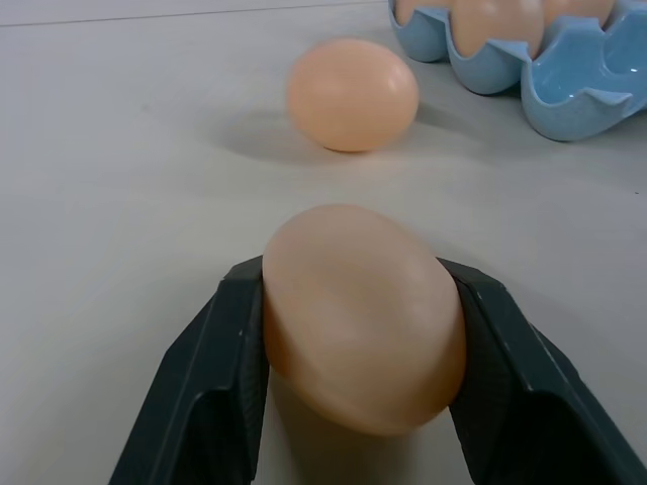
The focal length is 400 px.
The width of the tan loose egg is 1.5 inches.
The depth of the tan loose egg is 2.8 inches.
